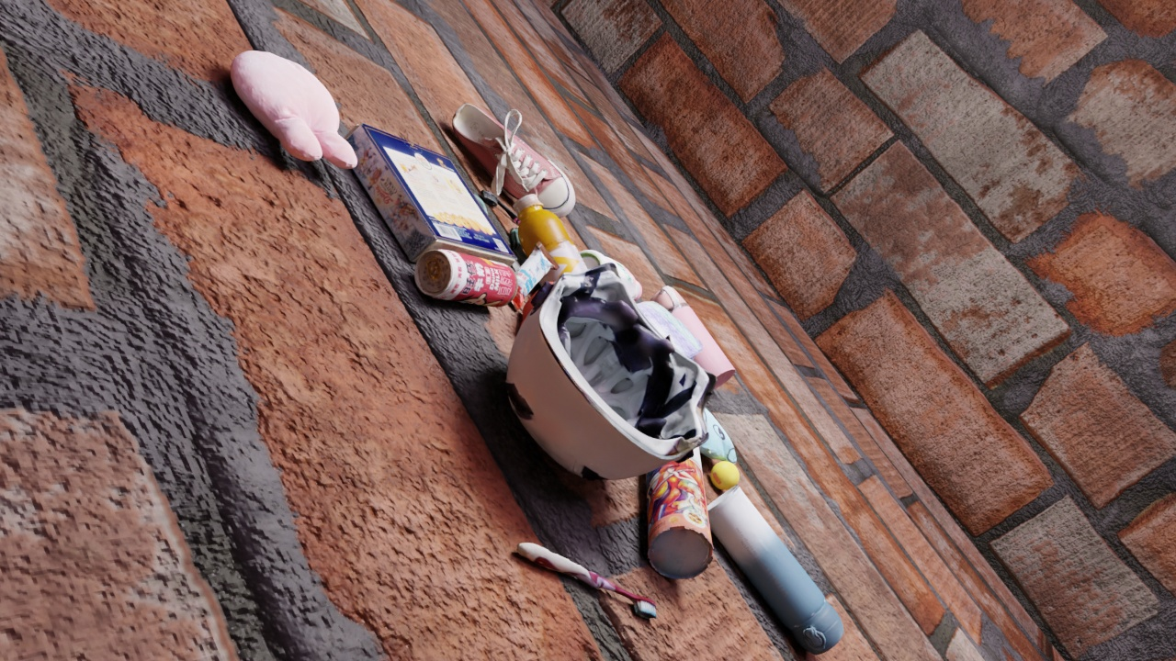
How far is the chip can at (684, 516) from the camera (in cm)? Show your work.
Edges: (671, 461), (684, 579)
Physical size parallel to the image plane ≈ 13.6 cm
Apparent size = √((684 - 671)² + (579 - 461)²) = 119 px
Focal length ≈ 840 px
Depth = focal length · physical size / apparent size = 840 · 13.6 / 119 = 96.0 cm
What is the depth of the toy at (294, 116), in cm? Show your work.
Edges: (243, 52), (352, 169)
Physical size parallel to the image plane ≈ 16.8 cm
Apparent size = √((352 - 243)² + (169 - 52)²) = 160 px
Depth = focal length · physical size / apparent size = 840 · 16.8 / 160 = 88.2 cm
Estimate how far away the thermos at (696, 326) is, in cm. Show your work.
Edges: (662, 287), (726, 381)
Physical size parallel to the image plane ≈ 20.5 cm
Apparent size = √((726 - 662)² + (381 - 287)²) = 114 px
Depth = focal length · physical size / apparent size = 840 · 20.5 / 114 = 151.1 cm
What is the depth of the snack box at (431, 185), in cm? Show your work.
Edges: (353, 130), (513, 263)
Physical size parallel to the image plane ≈ 25.1 cm
Apparent size = √((513 - 353)² + (263 - 130)²) = 208 px
Depth = focal length · physical size / apparent size = 840 · 25.1 / 208 = 101.4 cm
